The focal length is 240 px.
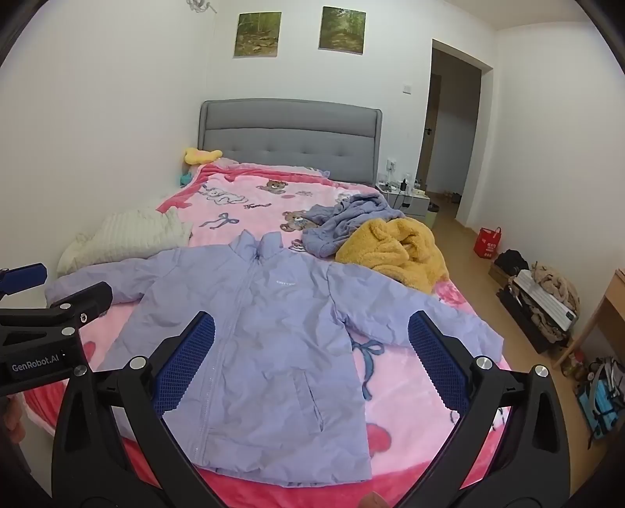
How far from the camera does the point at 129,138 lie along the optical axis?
891mm

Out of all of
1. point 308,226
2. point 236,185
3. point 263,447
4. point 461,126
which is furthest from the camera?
point 461,126

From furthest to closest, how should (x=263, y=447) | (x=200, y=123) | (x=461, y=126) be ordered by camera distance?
(x=461, y=126) → (x=200, y=123) → (x=263, y=447)

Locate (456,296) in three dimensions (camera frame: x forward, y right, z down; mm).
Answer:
(677, 478, 160)

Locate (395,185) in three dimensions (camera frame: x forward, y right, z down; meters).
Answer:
(1.993, 0.743, -0.550)

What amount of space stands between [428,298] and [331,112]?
174.7 cm

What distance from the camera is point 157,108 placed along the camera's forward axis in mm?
1066

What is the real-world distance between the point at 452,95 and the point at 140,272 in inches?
172.42

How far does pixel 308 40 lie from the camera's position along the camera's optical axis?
152.4 centimetres

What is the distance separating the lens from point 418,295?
56.5cm

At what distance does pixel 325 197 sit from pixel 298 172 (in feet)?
1.411

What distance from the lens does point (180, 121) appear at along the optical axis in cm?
139.7

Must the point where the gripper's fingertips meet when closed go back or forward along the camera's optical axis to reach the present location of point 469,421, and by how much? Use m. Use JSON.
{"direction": "back", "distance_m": 0.089}

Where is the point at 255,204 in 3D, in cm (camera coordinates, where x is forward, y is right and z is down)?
(118.7, -28.4, -21.6)

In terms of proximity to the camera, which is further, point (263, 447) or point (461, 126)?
point (461, 126)

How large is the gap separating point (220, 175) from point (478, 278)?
6.996 feet

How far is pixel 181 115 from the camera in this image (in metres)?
1.382

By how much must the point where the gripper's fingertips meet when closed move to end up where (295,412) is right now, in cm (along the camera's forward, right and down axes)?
(18.8, -2.6, 22.6)

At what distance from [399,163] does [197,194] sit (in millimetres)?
1778

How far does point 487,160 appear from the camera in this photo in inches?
79.75

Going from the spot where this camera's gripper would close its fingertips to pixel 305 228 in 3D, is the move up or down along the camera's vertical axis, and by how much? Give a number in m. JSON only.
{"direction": "up", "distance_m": 0.114}

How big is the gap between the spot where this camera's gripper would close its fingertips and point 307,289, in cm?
48.5

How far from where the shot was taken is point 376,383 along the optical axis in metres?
0.407

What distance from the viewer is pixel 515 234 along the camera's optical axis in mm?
1663

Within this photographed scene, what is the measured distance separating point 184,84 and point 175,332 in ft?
5.744

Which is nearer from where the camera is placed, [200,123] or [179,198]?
[179,198]
